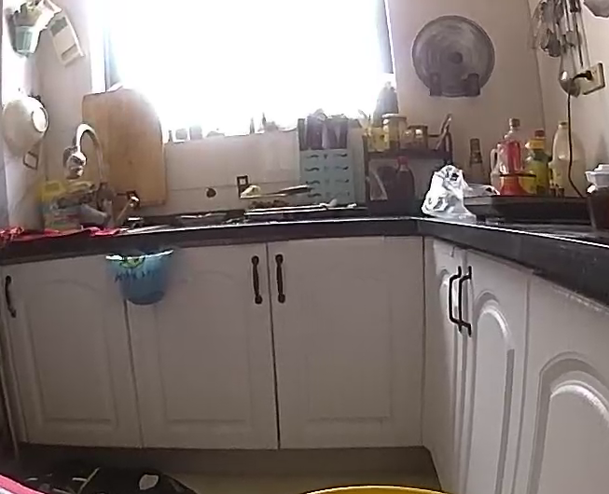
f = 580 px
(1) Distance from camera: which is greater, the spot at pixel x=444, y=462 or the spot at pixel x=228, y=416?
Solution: I'd go with the spot at pixel x=228, y=416.
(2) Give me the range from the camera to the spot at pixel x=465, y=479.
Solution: Looks like 1.02 meters.
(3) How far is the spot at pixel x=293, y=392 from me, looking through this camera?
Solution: That's 1.56 meters.
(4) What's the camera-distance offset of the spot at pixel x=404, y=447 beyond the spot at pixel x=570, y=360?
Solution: Something like 1.01 meters.
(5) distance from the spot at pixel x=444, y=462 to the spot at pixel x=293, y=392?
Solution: Estimated: 0.48 meters.
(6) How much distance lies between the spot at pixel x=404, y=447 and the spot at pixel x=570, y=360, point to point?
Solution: About 1.11 meters apart.
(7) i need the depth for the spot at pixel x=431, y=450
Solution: 1.45 meters or so.
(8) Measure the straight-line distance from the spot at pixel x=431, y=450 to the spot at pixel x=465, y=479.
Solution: It's about 0.44 meters.
